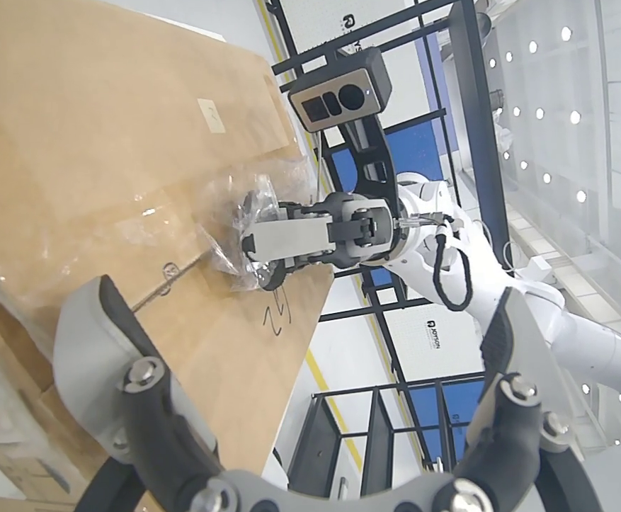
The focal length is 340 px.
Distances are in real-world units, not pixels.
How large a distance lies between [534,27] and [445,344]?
4572mm

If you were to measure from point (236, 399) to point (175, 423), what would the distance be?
108 millimetres

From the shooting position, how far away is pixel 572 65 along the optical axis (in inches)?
162.38

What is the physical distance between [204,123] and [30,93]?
3.91 inches

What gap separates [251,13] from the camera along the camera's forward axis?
2.545m

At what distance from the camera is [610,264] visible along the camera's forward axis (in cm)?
412.6

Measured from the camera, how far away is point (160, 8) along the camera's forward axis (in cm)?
156.1

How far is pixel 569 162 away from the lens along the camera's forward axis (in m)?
4.527

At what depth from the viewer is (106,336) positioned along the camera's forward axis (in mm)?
80

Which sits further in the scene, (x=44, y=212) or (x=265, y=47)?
(x=265, y=47)

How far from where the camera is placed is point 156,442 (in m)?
0.066

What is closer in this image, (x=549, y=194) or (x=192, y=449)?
(x=192, y=449)

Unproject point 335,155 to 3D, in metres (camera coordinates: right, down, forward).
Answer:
(0.233, -0.909, 3.129)

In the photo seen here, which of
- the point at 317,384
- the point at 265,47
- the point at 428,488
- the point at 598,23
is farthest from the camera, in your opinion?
the point at 598,23

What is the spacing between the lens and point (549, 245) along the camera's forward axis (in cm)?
499.2

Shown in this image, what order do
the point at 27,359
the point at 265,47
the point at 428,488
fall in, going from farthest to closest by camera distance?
the point at 265,47, the point at 27,359, the point at 428,488

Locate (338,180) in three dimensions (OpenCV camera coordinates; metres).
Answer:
(0.260, -0.700, 3.219)

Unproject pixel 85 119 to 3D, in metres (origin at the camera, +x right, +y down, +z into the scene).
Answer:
(-0.083, -0.050, 0.130)

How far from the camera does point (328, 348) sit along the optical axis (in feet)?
7.693

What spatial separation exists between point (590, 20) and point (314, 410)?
17.472 ft

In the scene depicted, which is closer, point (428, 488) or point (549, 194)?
point (428, 488)

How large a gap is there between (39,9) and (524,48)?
20.722 feet

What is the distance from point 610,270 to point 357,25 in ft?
14.448
